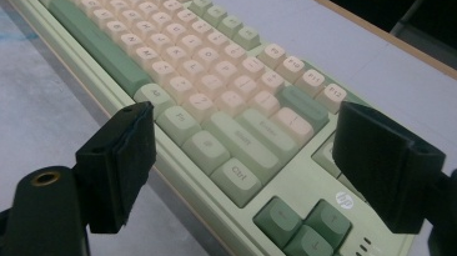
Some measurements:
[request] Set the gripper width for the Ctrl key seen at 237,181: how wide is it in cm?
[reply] around 2 centimetres
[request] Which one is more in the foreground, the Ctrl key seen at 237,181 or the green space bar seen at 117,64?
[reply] the Ctrl key
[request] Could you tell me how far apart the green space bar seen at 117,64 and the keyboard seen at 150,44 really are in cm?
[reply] around 3 centimetres
